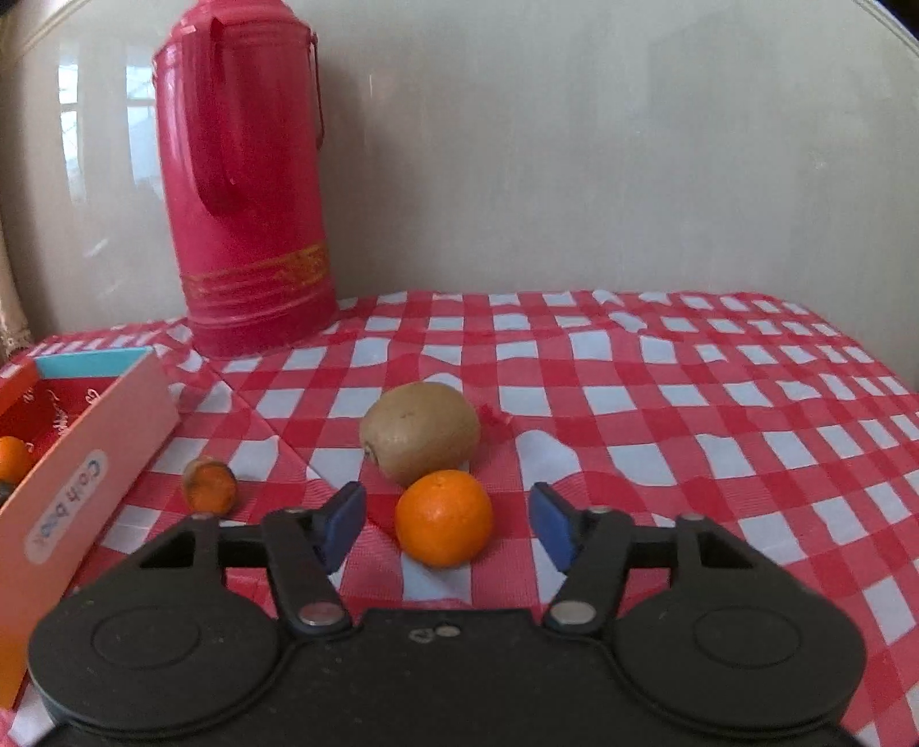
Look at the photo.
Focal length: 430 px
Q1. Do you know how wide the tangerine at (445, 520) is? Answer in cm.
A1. 4

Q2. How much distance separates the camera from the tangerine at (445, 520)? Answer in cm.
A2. 15

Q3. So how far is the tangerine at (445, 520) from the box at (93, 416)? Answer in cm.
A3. 19

